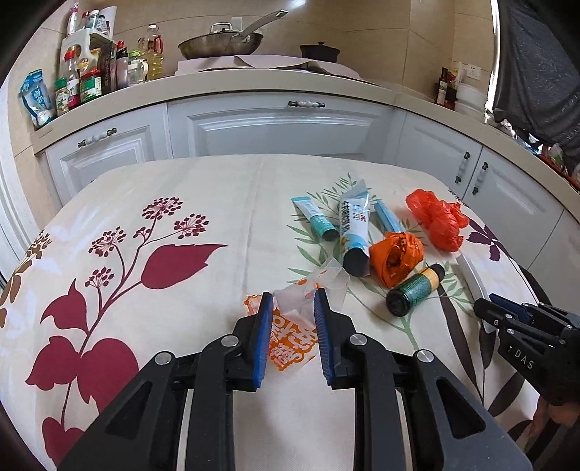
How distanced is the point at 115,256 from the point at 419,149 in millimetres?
908

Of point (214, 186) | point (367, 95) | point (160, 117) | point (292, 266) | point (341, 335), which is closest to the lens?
point (341, 335)

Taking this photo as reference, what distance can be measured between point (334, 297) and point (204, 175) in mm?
280

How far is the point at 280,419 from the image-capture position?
97mm

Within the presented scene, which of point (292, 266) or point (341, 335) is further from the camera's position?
point (292, 266)

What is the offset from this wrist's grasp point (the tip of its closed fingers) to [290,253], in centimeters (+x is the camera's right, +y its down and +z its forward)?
(-0.2, -2.6, 7.0)

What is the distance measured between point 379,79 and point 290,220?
103.6 cm

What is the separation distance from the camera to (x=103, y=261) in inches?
6.67

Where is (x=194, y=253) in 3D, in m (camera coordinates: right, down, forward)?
(-0.092, 0.009, 0.192)

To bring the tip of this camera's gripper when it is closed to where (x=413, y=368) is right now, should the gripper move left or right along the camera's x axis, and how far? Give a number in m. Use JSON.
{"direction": "right", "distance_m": 0.043}

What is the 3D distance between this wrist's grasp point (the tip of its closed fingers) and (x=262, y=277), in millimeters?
53

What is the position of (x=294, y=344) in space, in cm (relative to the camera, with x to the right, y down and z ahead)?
(0.1, 6.0, 12.1)

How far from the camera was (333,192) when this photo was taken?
297 mm

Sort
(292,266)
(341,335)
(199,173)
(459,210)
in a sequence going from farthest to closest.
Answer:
1. (199,173)
2. (459,210)
3. (292,266)
4. (341,335)

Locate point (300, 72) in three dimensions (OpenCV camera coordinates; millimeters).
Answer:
(21, -476, 484)

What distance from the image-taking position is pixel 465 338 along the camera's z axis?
0.136m

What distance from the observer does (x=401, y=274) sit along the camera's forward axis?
0.170 metres

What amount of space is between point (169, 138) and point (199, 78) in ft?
0.567

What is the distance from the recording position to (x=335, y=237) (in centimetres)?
21.7

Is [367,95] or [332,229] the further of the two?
[367,95]

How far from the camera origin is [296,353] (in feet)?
0.390

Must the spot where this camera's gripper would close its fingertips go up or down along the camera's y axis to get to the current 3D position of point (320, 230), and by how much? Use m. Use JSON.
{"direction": "up", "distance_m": 0.047}

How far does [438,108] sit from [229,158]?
697 millimetres

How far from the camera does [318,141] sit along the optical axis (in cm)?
68.3

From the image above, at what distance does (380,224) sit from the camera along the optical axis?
0.249 m

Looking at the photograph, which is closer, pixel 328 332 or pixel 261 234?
pixel 328 332

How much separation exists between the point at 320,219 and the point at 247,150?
0.474m
